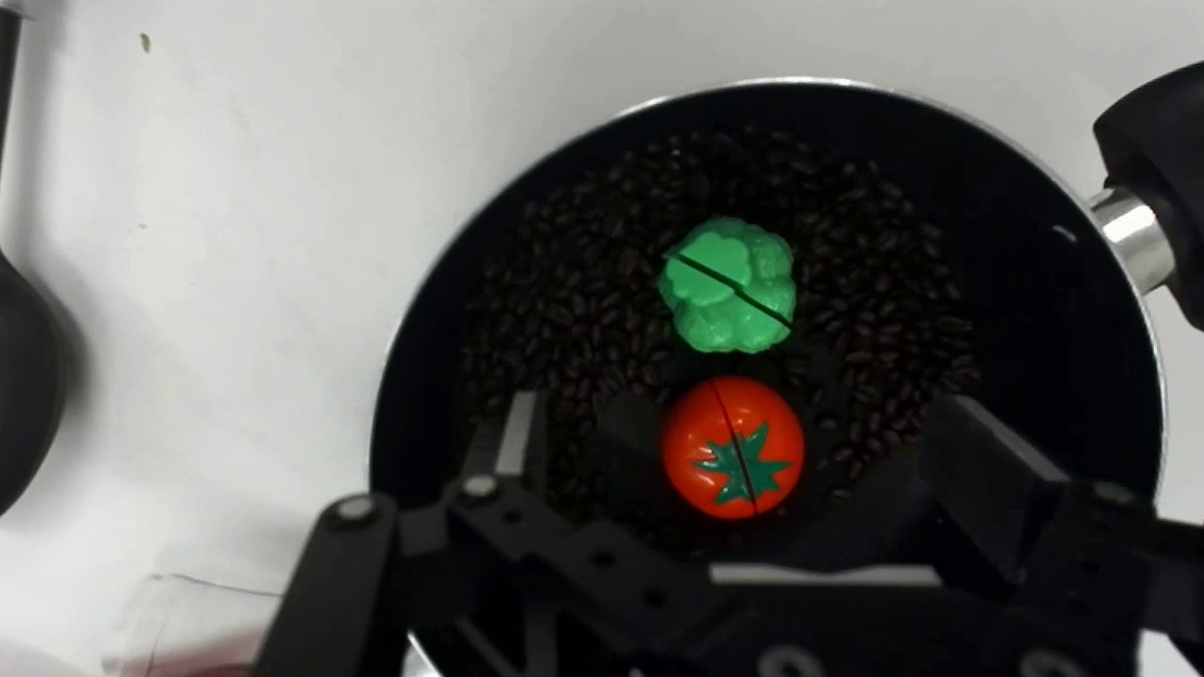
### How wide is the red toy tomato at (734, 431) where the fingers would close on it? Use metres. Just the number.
0.058

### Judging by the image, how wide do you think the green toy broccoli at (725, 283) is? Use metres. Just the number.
0.052

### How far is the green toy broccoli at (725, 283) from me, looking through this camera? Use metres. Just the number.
0.237

